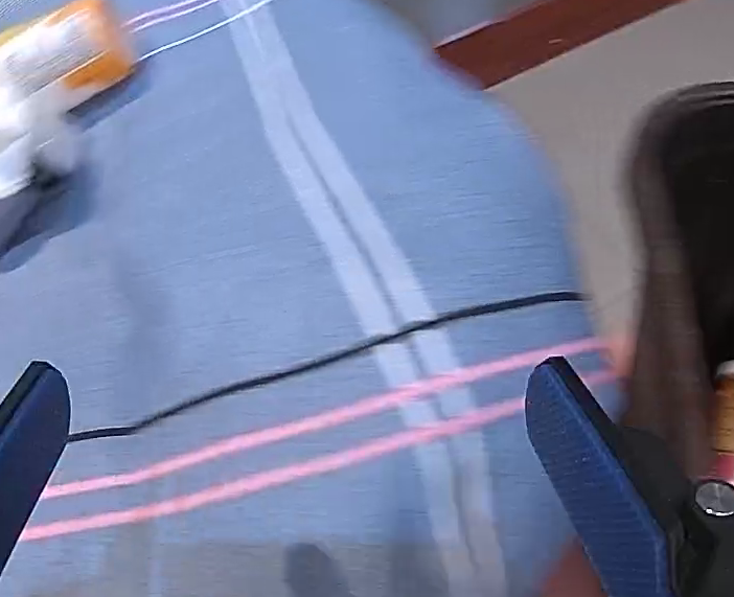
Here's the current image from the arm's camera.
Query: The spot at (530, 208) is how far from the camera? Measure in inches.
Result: Its depth is about 9.6 inches.
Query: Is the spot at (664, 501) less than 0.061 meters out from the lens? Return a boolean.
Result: False
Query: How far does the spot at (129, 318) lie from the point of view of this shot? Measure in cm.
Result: About 23.6 centimeters from the camera.
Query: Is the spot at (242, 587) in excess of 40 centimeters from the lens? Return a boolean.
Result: False
